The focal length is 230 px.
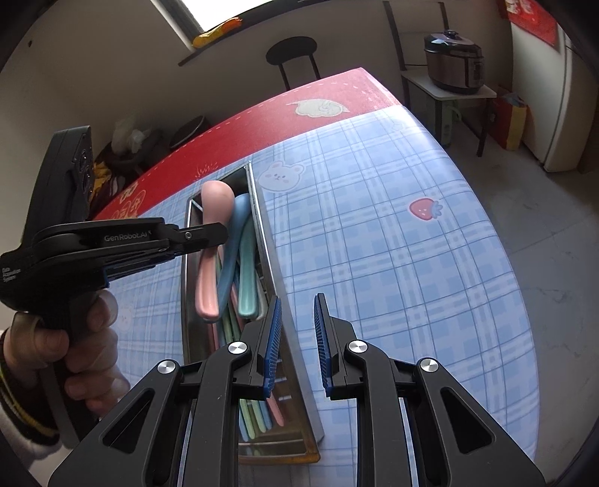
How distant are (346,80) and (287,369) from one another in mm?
464

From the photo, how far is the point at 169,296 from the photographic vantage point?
0.840ft

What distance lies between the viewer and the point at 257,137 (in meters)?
0.35

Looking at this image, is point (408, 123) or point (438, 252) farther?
point (408, 123)

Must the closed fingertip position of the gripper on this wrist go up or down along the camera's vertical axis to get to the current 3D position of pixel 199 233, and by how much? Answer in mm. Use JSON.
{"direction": "up", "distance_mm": 47}

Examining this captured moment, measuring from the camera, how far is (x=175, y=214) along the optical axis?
33.8 cm

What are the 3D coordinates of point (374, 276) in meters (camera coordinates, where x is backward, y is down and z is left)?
(-0.173, 0.022, -0.062)

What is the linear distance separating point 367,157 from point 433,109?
95.2 centimetres

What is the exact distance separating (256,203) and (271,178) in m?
0.09

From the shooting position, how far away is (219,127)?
44.8 centimetres

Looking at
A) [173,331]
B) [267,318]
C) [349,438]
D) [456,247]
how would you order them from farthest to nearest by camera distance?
[173,331] → [456,247] → [349,438] → [267,318]

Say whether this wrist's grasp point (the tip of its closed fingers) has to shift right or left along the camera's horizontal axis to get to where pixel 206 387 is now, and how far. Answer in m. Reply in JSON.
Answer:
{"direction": "left", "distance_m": 0.028}

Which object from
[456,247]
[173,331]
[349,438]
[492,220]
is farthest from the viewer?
[492,220]

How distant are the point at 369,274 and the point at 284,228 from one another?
9.7 centimetres

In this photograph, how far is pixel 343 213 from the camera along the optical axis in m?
0.21

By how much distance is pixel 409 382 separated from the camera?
63mm

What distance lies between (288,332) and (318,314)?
53mm

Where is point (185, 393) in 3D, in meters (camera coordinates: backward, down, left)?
(-0.062, 0.050, 0.038)

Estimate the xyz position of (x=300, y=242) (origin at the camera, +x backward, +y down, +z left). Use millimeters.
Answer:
(-215, -5, -5)

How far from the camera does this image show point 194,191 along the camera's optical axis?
34.7 cm

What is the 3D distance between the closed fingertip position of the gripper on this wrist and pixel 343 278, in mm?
66

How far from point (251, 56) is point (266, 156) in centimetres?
93.1

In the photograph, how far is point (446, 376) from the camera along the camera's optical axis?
57 millimetres

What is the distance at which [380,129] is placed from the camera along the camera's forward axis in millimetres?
247

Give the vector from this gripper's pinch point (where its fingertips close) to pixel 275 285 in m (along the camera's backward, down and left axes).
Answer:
(-0.032, -0.011, 0.015)

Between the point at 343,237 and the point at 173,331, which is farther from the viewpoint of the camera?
the point at 173,331

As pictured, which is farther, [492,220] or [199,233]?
[492,220]
